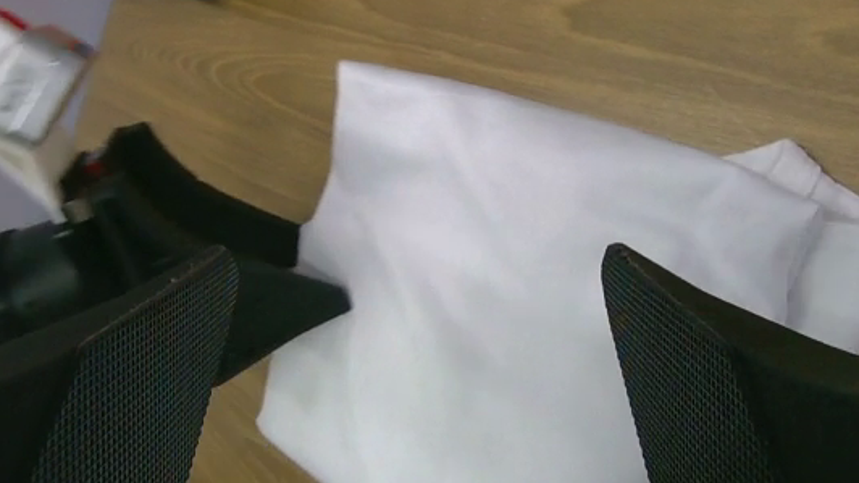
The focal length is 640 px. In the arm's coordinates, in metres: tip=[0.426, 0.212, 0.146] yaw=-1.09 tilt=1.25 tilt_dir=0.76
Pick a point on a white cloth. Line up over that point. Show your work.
White cloth: at (459, 406)
Spot straight below the gripper: (638, 295)
Offset right in the picture ≈ -0.064 m
Offset up in the picture ≈ -0.041 m
Picture right, in the arm's axes = (cos(yaw), sin(yaw)) = (cos(-1.09), sin(-1.09)) = (0.462, -0.887)
Picture up, in the arm's axes = (-sin(yaw), cos(yaw)) = (0.887, 0.462)
Move = offset right · picture right + offset up · picture up = -0.064 · (0.462, -0.887) + (-0.041) · (0.887, 0.462) = (-0.066, 0.038) m
Goal = tip + move = (0.426, 0.212) + (-0.066, 0.038) = (0.360, 0.250) m
Length of the move = √((-0.066)² + 0.038²) = 0.076 m
Lined up before moving (within 0.02 m)? 0.076 ≥ 0.02, so no
